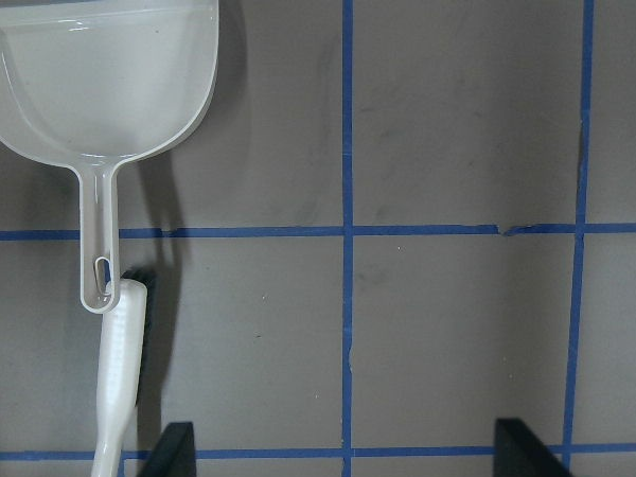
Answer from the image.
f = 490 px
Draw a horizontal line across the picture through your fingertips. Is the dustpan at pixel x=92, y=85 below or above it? above
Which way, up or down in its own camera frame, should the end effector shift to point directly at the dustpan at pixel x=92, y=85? up
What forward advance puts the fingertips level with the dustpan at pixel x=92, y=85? 34 cm
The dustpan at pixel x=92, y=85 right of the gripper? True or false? false
